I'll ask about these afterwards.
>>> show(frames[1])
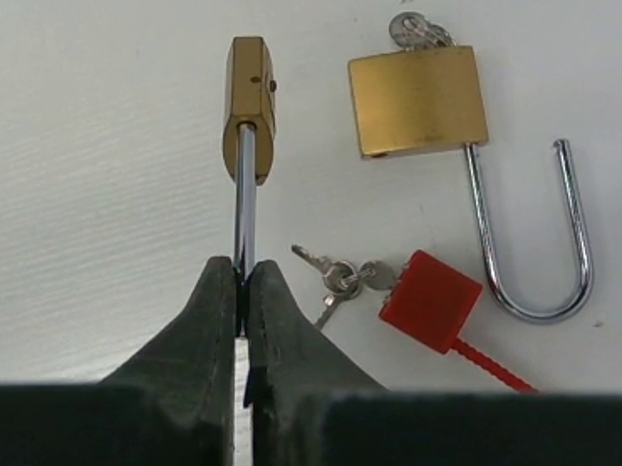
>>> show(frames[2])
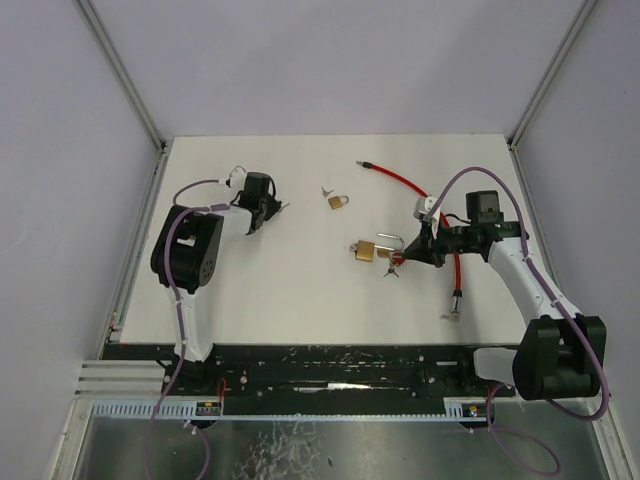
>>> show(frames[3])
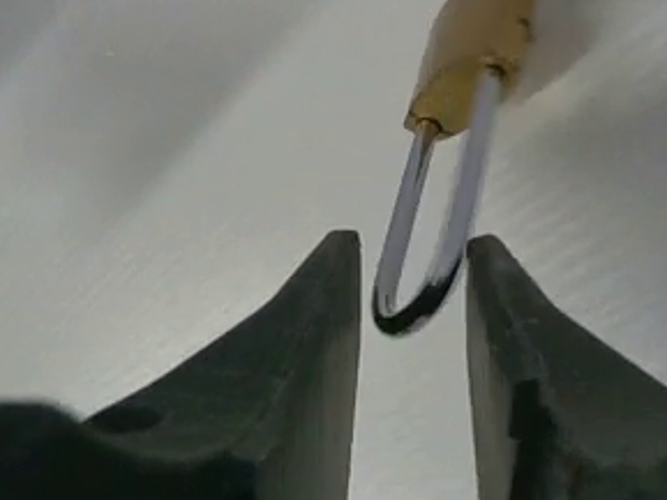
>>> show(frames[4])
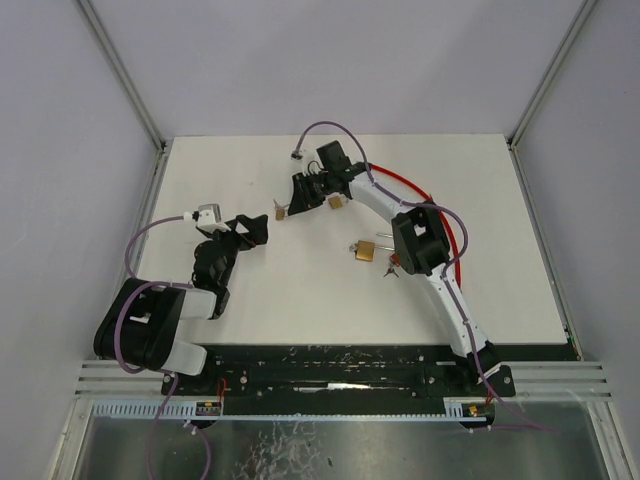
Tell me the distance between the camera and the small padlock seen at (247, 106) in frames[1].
150 mm
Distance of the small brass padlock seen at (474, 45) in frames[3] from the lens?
161 mm
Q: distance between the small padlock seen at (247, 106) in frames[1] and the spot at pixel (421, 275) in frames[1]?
149 mm
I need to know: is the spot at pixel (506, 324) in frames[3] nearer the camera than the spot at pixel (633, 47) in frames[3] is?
Yes
